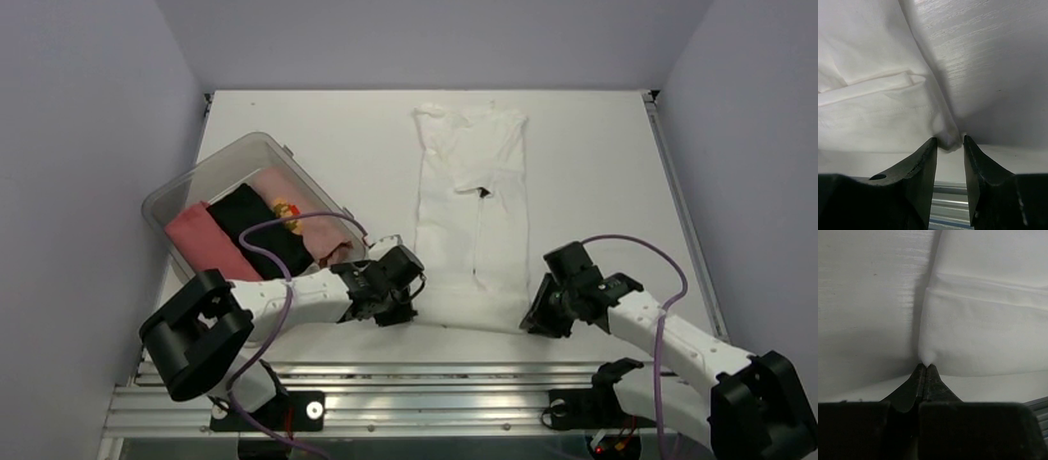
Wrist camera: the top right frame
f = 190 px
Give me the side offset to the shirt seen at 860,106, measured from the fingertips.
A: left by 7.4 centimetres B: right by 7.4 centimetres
A: left by 7.4 centimetres
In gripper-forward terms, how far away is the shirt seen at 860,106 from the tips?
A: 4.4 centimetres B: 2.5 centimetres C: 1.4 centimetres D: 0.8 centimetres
B: 2.5 centimetres
